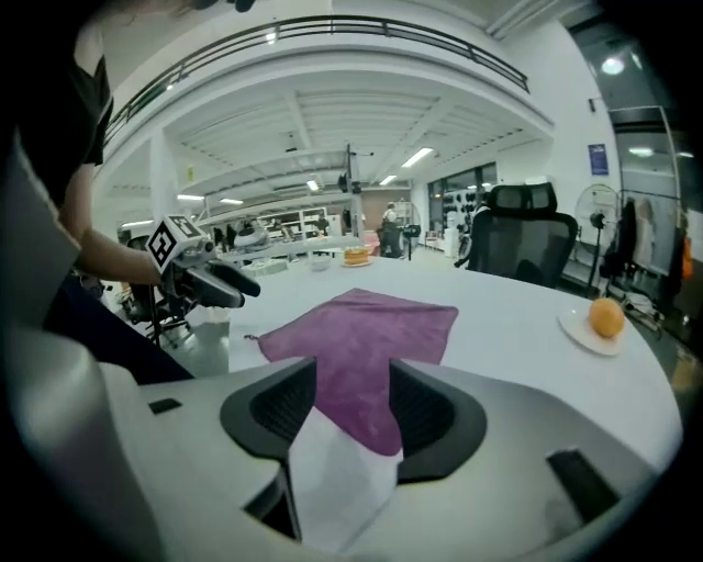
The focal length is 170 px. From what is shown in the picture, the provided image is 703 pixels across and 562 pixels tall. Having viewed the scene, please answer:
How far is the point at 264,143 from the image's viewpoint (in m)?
2.346

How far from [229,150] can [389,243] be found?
375.7cm

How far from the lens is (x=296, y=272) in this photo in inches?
27.65

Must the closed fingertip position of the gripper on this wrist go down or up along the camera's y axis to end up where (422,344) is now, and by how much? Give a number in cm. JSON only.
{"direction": "down", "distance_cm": 5.5}

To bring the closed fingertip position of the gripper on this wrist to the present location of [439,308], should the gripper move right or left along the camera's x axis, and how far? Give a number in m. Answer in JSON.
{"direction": "right", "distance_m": 0.193}

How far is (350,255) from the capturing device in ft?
2.336

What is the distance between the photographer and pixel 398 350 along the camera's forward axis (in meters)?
0.233

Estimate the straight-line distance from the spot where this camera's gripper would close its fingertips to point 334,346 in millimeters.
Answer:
166

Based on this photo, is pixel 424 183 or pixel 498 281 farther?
pixel 424 183

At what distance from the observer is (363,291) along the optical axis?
45.5 centimetres

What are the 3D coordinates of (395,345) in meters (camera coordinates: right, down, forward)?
(0.069, 0.110, 0.244)

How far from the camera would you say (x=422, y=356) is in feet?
0.702

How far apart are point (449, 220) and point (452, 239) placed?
651mm

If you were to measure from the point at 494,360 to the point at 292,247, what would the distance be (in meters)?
1.674

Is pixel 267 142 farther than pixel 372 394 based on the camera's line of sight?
Yes

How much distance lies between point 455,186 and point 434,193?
2.353ft

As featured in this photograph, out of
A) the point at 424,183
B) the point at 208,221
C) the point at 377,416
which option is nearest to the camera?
the point at 377,416

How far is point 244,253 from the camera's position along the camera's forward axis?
147.1 cm

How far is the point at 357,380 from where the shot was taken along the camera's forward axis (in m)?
0.191

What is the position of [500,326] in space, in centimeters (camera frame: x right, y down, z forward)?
(27.1, 9.4, 23.5)

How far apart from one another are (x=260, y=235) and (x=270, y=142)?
2.237 metres

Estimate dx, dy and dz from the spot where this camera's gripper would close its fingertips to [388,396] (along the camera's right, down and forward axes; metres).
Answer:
(0.049, 0.088, 0.057)

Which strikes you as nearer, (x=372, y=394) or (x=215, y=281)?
(x=372, y=394)

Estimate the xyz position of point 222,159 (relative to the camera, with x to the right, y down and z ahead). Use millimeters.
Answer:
(-2641, -2358, 2432)

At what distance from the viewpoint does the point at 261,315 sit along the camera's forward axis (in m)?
0.375

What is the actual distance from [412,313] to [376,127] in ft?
11.275

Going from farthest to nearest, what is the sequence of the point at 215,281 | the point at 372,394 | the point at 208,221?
1. the point at 208,221
2. the point at 215,281
3. the point at 372,394
